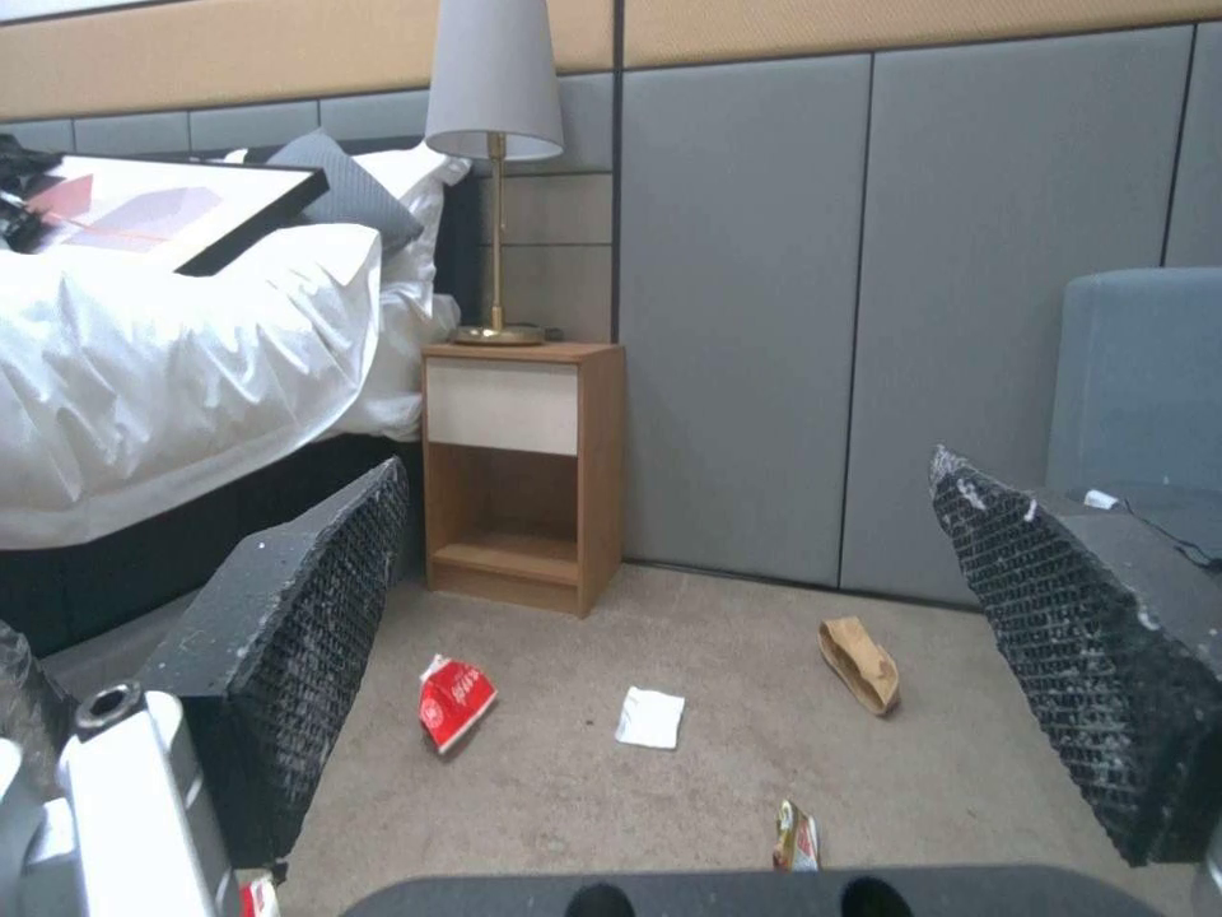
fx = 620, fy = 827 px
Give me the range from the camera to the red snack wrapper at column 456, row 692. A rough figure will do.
~36 inches

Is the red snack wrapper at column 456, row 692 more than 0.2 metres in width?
no

